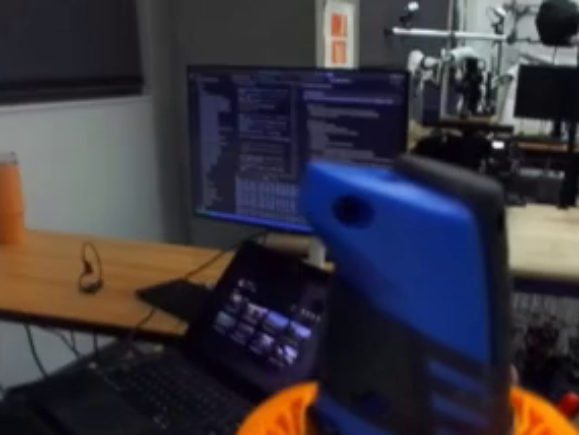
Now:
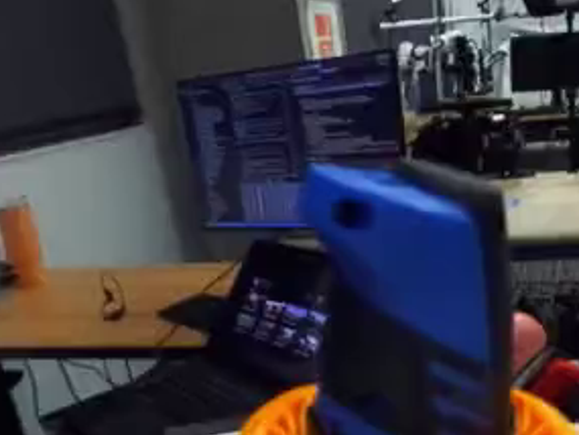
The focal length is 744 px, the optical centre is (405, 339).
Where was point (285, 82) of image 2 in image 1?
[296, 84]
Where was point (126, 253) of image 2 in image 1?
[112, 226]
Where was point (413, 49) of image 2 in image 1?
[423, 60]
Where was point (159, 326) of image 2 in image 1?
[136, 306]
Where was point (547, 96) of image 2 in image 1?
[547, 126]
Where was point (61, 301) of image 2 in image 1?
[38, 265]
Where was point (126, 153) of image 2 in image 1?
[125, 123]
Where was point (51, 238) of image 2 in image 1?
[35, 197]
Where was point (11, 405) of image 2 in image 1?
out of view
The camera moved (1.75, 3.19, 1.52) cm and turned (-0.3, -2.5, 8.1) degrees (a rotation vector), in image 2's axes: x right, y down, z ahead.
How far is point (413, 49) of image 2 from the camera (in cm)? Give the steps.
Same point in image 1: (423, 60)
Lens distortion: small
Without the rotation = (423, 60) rotated by (0.3, 2.5, -8.1) degrees = (416, 53)
Shift in y = 53 - 49 = 4 px, too small to triangulate
Depth by eye ≈ 553.7 cm
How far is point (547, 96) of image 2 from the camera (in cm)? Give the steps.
Same point in image 1: (547, 126)
Lens distortion: small
Without the rotation = (547, 126) rotated by (0.3, 2.5, -8.1) degrees = (549, 100)
Shift in y = 100 - 96 = 4 px, too small to triangulate
Depth by eye ≈ 535.1 cm
